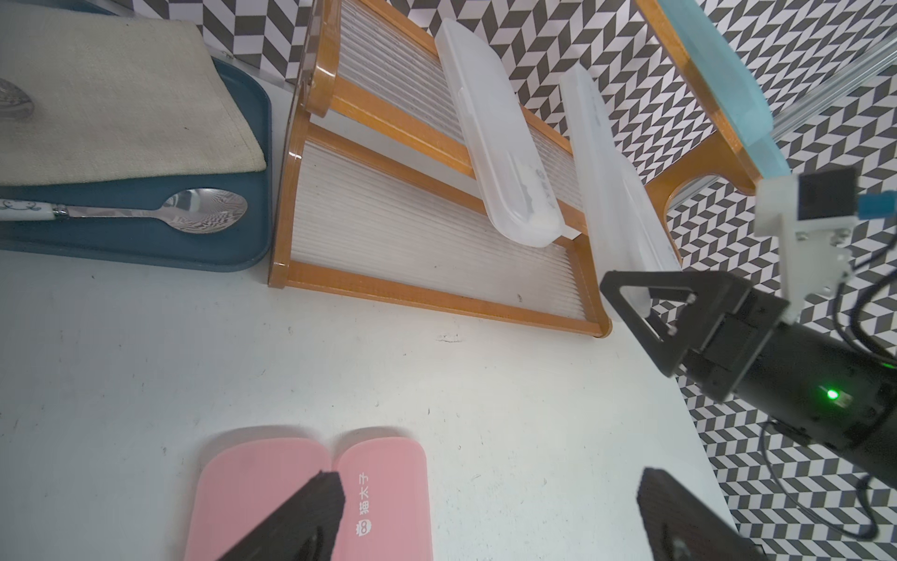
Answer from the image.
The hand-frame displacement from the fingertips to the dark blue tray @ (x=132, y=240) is 9.6 in to the left, 0.9 in up and 6.1 in forward.
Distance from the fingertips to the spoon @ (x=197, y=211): 11.2 in.
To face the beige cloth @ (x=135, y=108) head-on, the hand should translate 10.4 in to the left and 4.0 in up.
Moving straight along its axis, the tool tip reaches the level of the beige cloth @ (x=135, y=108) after 8.7 in.
